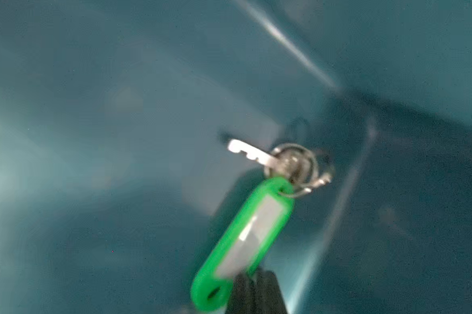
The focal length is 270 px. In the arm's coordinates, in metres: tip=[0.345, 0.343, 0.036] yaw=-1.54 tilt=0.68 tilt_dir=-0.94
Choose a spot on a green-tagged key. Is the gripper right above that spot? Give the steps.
Green-tagged key: pixel (240, 239)
Going straight down, the gripper lands at: (227, 274)
Offset right in the image ≈ 0.004 m
Offset up in the image ≈ 0.013 m
Image right, in the arm's axes = (cos(yaw), sin(yaw)) = (cos(-1.54), sin(-1.54)) = (0.031, -1.000)
Image up, in the arm's axes = (-sin(yaw), cos(yaw)) = (1.000, 0.031)
Move = offset right × image right + offset up × image up = 0.004 × (0.031, -1.000) + 0.013 × (1.000, 0.031) = (0.013, -0.004) m
New position = tip + move = (0.345, 0.343) + (0.013, -0.004) = (0.358, 0.339) m
Length of the move = √(0.013² + (-0.004)²) = 0.014 m
Lined up (within 0.02 m)? 0.014 < 0.02, so yes
